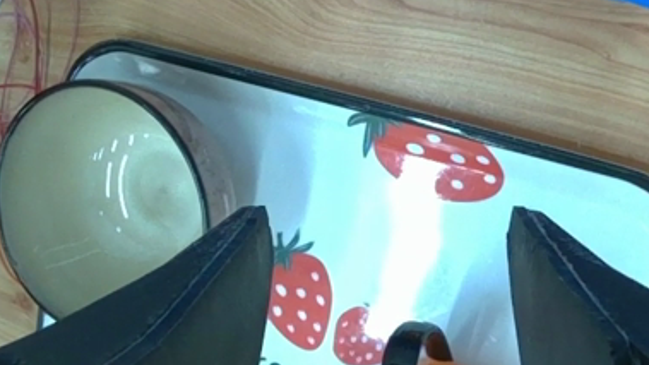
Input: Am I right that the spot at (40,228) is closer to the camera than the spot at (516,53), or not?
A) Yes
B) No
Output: B)
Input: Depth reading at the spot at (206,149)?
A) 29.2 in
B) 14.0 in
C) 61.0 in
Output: B)
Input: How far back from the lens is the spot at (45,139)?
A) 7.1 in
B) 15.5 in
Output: B)
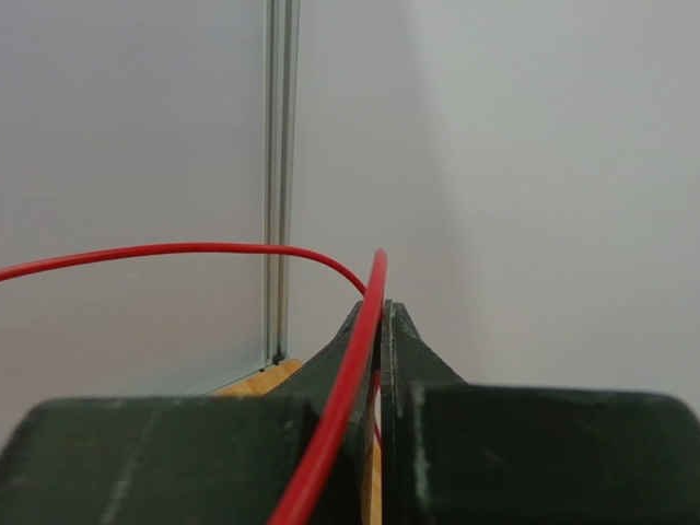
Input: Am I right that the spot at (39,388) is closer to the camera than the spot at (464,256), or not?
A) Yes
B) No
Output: B)
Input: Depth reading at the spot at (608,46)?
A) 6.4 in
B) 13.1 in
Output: B)
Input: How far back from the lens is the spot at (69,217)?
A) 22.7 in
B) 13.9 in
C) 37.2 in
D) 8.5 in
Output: A)
